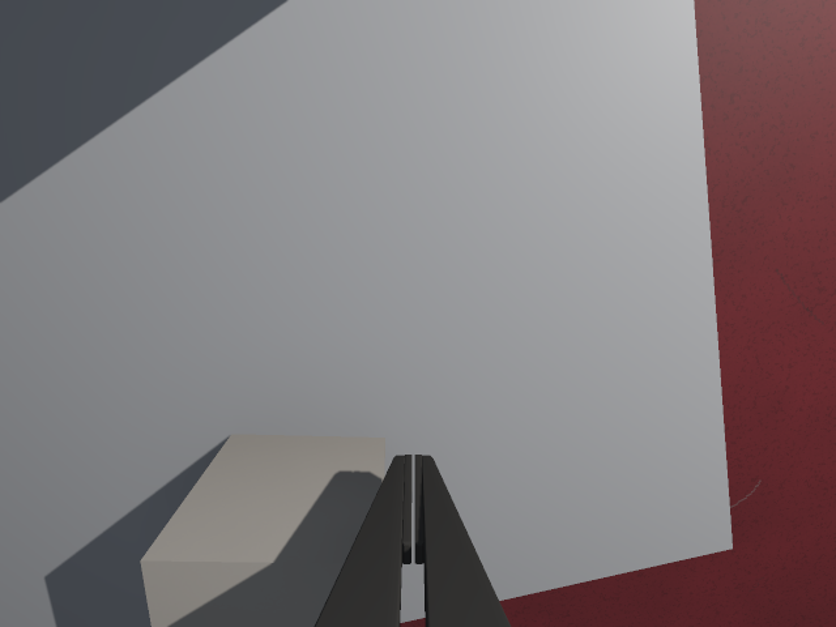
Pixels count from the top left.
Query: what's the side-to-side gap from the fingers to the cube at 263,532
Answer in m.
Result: Left 0.037 meters
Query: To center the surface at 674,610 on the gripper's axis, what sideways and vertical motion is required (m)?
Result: Right 0.105 meters, down 0.095 meters
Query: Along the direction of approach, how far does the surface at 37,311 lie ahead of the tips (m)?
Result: 0.032 meters
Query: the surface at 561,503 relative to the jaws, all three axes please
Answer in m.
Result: Right 0.054 meters, down 0.042 meters, forward 0.034 meters
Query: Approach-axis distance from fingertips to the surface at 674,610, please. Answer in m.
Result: 0.035 meters
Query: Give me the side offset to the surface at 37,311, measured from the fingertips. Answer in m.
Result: Left 0.117 meters
